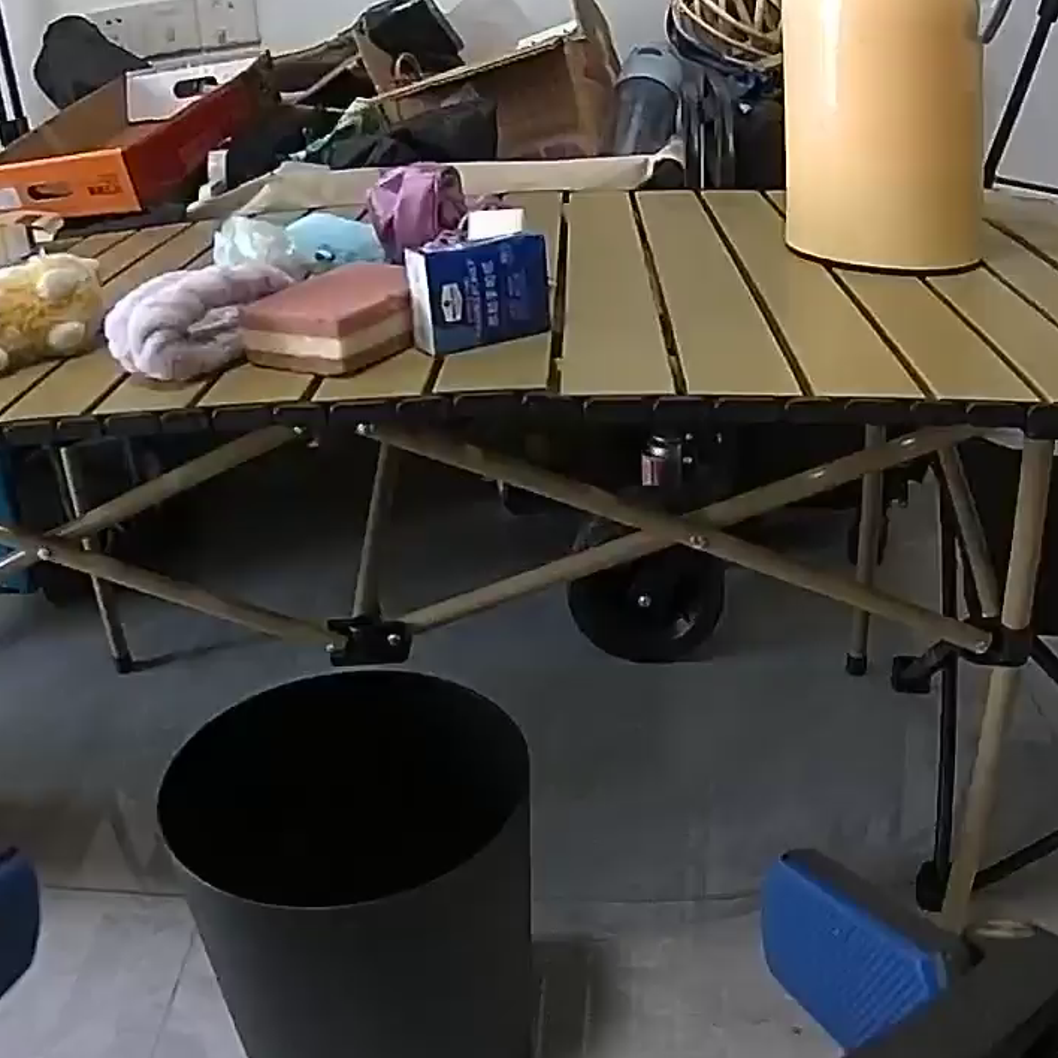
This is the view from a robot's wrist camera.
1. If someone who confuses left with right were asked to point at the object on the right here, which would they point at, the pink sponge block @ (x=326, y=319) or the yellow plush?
The yellow plush
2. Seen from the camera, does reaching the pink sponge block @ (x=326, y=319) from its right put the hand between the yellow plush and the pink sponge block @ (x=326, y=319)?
No
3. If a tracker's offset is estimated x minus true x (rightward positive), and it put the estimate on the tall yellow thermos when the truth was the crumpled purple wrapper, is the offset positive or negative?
Positive
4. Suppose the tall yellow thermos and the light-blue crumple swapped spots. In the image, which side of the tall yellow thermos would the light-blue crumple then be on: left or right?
Right
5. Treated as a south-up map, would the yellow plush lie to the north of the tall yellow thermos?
Yes
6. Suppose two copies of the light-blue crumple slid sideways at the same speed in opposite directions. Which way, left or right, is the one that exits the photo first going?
Left
